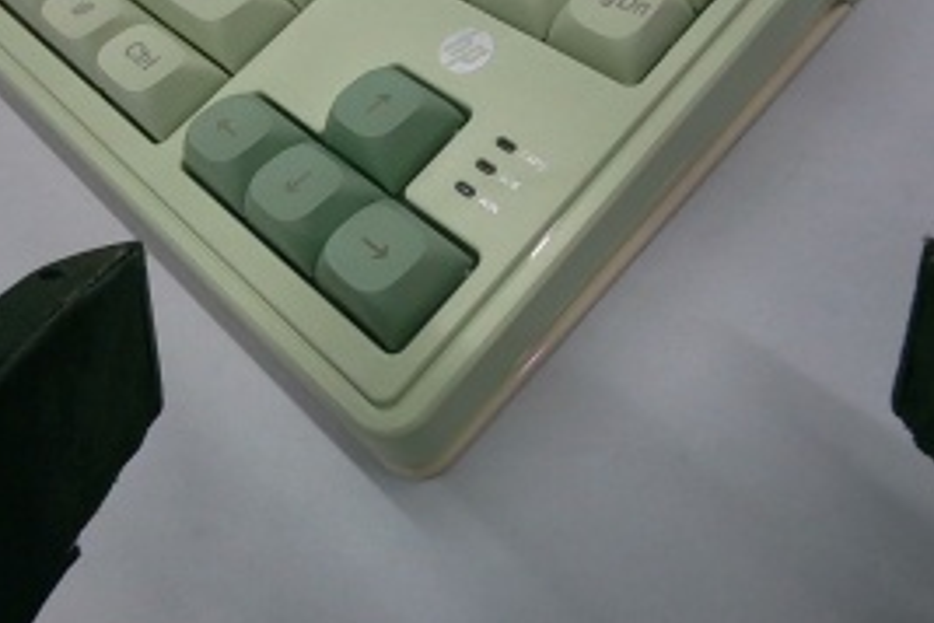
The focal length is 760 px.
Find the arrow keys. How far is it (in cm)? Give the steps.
Pixel: (316, 190)
Opposite edges: (269, 236), (339, 163)
Size in pixels = sqrt((339 - 269)^2 + (236 - 163)^2) = 101 px
Actual size: about 1.6 cm
Distance = focal length * actual size / size in pixels = 760 * 1.6 / 101 = 12.0 cm
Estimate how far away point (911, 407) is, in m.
0.083
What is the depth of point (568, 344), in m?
0.129
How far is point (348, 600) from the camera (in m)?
0.114
